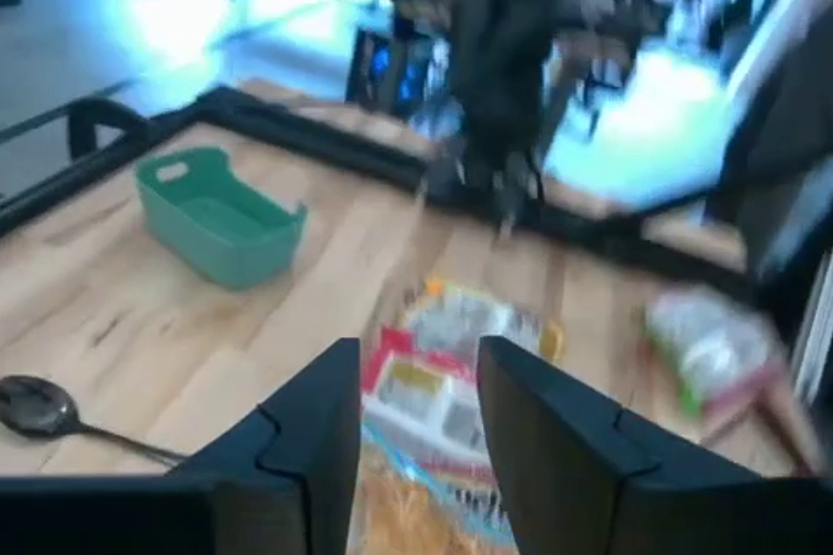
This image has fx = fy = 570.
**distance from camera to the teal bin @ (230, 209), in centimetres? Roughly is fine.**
58 cm.

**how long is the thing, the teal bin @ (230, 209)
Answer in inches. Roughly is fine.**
7 in.

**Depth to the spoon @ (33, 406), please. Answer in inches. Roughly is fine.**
14 in.

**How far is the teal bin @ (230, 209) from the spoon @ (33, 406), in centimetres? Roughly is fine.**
28 cm.

